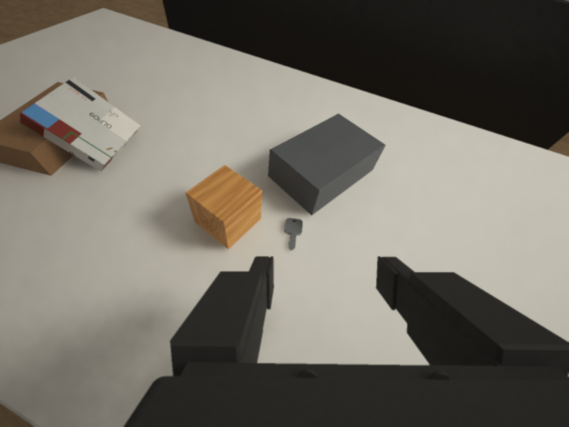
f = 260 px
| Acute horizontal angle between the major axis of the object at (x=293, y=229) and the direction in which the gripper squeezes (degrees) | 85 degrees |
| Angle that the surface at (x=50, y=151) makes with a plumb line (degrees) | 0 degrees |
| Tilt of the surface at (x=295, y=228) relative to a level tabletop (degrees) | 1 degree |
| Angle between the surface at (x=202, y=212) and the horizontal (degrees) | 89 degrees |
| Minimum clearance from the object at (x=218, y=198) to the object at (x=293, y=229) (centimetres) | 3 centimetres |
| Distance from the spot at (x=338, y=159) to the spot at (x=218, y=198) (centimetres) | 14 centimetres |
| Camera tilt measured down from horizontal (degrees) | 54 degrees |
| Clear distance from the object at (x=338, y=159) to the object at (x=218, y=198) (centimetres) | 5 centimetres |
